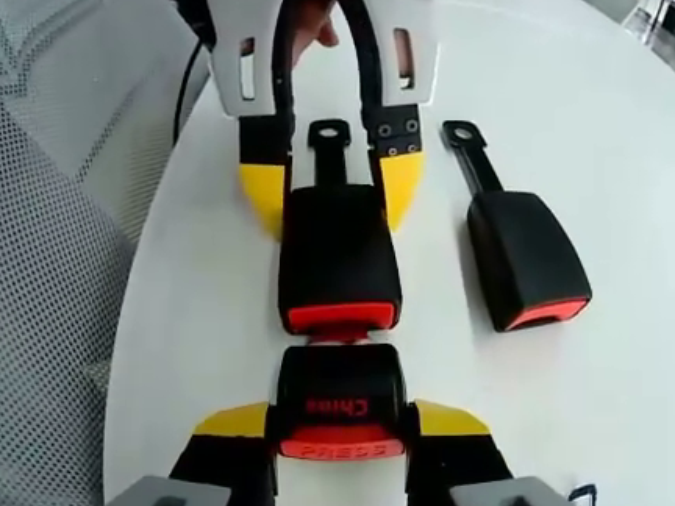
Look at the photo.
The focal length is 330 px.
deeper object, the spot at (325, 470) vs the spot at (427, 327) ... spot at (427, 327)
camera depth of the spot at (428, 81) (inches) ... 5.2
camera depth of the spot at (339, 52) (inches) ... 11.7
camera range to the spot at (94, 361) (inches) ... 5.7
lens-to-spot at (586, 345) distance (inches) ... 5.6
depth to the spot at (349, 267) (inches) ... 5.4
